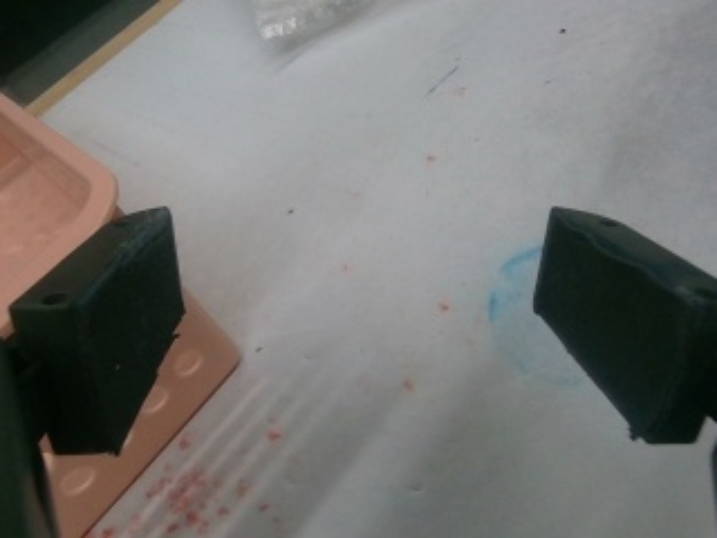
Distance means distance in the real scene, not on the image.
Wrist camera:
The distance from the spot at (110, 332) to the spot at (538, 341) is 4.6 inches.
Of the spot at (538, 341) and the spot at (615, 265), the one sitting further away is the spot at (538, 341).
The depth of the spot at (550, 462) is 5.0 inches.
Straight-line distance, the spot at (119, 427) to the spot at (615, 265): 3.4 inches.
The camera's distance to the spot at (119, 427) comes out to 3.0 inches.
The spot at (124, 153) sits 11.2 inches from the camera.
